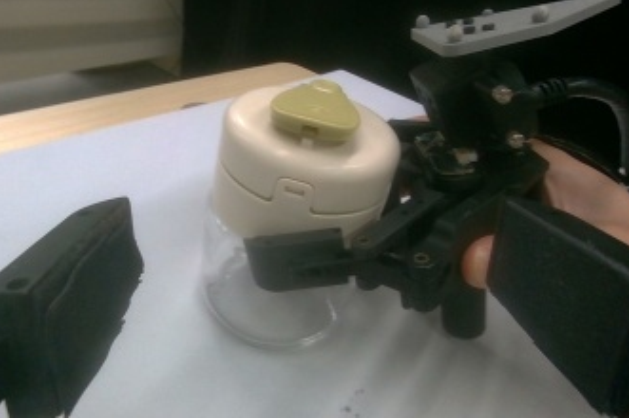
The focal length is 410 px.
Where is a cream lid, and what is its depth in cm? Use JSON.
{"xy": [304, 166], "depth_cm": 15.2}
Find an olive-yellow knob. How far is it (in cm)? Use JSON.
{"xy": [316, 111], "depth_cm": 15.6}
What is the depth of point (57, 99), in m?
1.643
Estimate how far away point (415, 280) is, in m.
0.137
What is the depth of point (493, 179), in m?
0.160
